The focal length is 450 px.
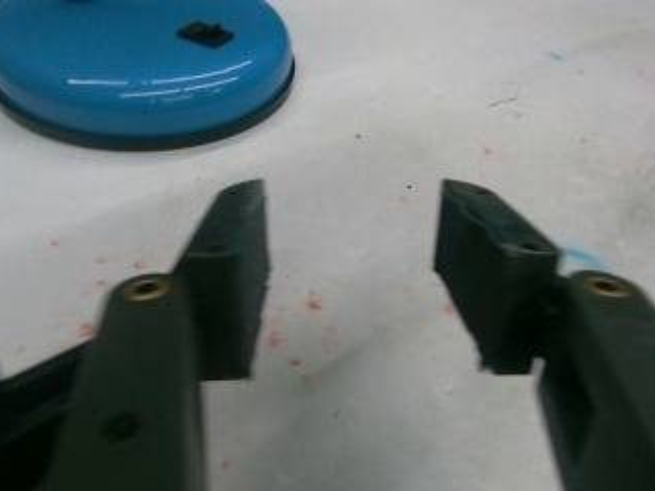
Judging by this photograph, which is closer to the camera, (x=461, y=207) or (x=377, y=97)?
(x=461, y=207)

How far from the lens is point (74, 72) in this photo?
0.174 meters

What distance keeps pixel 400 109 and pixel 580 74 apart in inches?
5.58

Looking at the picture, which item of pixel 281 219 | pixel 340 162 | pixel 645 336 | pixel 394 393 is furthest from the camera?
pixel 340 162

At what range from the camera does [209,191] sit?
0.175m

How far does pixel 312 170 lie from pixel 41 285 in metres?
0.107

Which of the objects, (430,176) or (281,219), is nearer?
(281,219)

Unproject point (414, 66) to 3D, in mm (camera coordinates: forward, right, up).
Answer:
(263, 52, 106)

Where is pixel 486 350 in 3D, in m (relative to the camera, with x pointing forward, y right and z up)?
(0.084, 0.030, -0.020)

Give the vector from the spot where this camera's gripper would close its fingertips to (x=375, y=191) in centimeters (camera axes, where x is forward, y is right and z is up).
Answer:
(7.9, 1.5, 1.8)

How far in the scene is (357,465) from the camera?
116mm

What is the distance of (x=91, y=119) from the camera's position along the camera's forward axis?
0.175 meters

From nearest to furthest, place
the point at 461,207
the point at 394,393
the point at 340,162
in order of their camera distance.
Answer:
the point at 461,207, the point at 394,393, the point at 340,162

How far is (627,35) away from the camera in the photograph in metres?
0.340

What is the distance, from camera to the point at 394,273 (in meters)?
0.159

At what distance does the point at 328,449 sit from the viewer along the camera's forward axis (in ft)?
0.387

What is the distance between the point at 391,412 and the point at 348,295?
4.1cm

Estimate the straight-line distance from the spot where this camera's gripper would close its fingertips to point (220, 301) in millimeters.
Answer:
41

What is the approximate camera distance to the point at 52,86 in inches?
6.76

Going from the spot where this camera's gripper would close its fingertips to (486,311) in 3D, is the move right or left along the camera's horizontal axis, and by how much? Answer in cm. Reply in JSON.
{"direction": "right", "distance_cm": 2.5}

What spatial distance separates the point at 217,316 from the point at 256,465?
2.21 inches

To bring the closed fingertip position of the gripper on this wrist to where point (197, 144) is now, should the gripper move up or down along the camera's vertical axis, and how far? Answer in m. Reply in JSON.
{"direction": "up", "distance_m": 0.039}

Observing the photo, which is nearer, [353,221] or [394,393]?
[394,393]

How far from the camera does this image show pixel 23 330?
129 mm

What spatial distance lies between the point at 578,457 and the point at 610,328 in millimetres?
20

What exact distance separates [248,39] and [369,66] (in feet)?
0.257

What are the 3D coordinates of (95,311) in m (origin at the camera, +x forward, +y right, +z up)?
(0.135, -0.071, -0.020)
